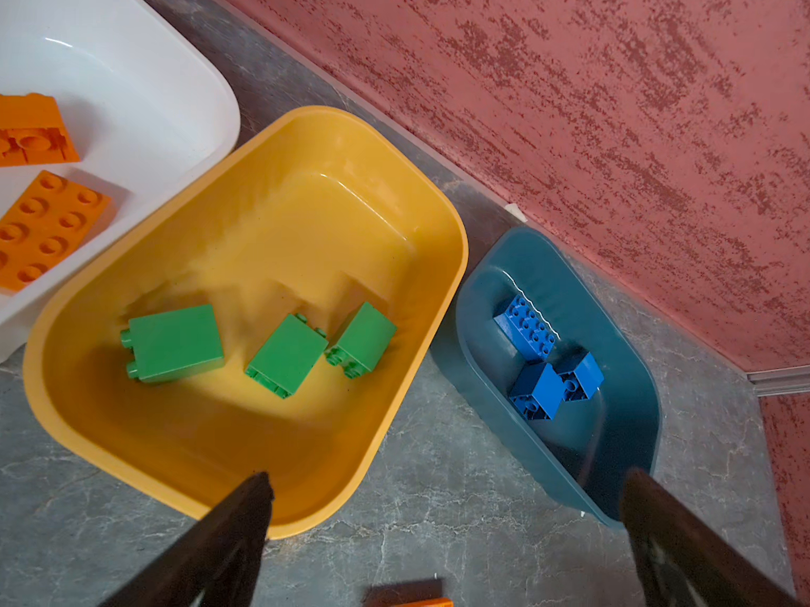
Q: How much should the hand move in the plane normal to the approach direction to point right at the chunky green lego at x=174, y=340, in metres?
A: 0.148 m to the left, then 0.024 m down
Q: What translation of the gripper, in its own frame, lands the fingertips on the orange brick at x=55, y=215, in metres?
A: 0.212 m to the left, then 0.034 m up, then 0.132 m forward
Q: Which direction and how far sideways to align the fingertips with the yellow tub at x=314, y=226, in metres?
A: 0.105 m to the left
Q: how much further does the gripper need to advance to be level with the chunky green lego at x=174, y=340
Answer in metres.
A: 0.104 m
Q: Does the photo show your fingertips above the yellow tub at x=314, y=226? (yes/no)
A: No
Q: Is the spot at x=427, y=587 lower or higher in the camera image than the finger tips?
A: Lower
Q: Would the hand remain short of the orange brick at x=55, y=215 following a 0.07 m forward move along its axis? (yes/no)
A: Yes
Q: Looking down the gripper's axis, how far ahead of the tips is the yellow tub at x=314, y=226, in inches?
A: 8.8 in
